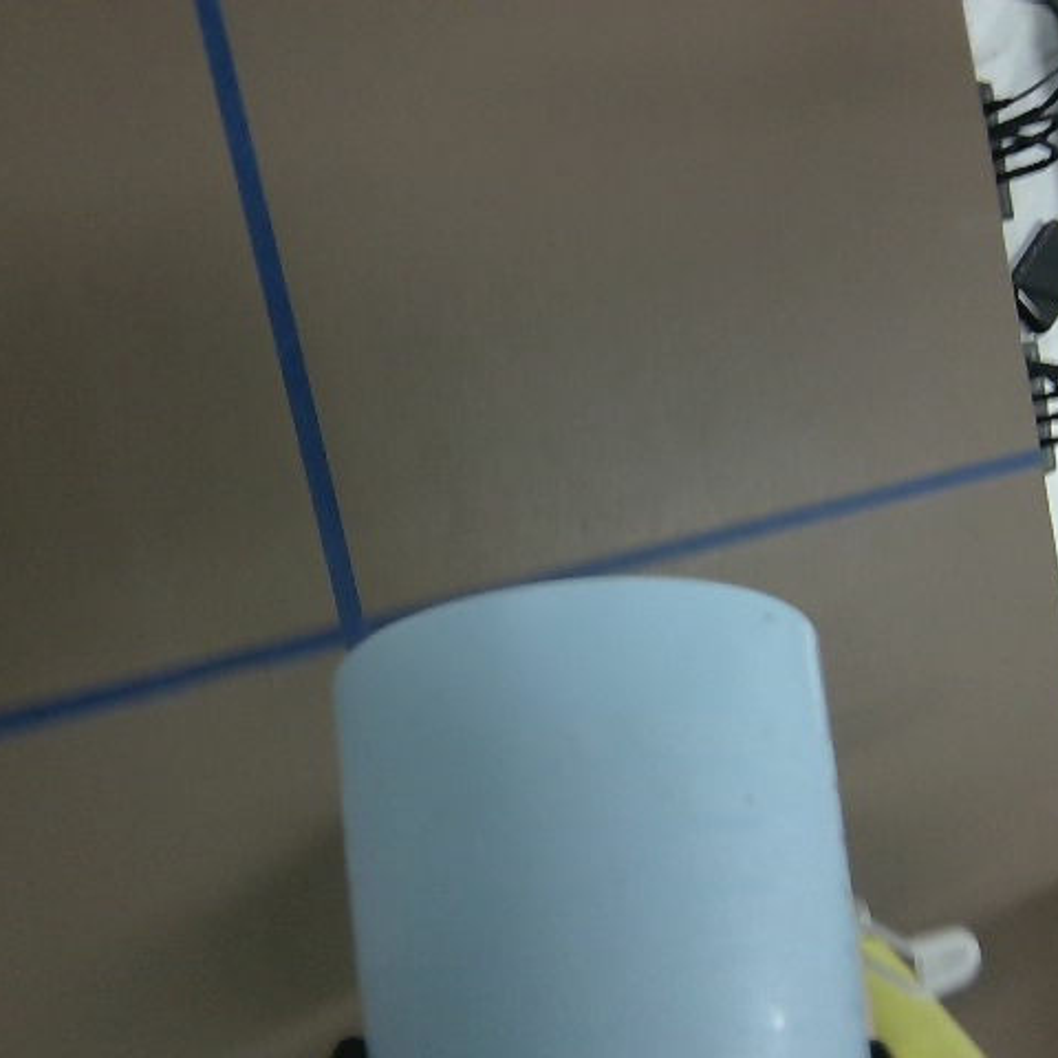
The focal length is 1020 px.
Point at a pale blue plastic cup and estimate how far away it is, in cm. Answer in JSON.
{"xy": [596, 827], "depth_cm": 11.9}
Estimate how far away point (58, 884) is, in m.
0.388
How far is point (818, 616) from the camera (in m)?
0.519
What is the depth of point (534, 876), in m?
0.119
